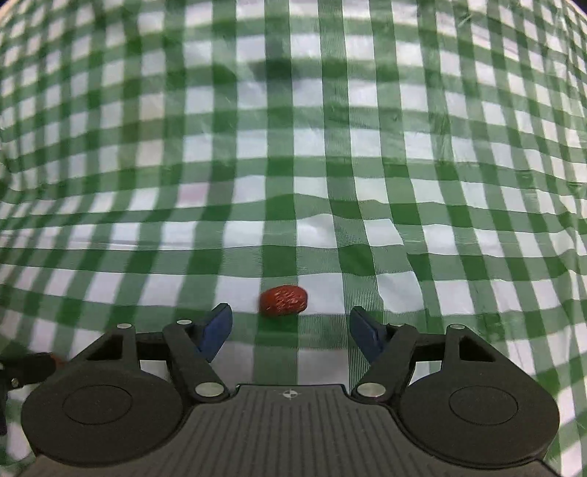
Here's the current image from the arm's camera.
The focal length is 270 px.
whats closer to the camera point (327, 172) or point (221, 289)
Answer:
point (221, 289)
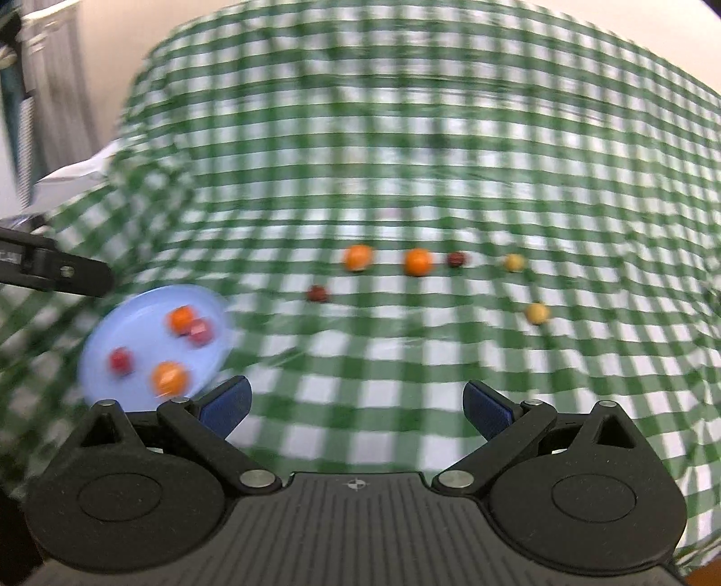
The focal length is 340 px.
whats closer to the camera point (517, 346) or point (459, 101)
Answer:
point (517, 346)
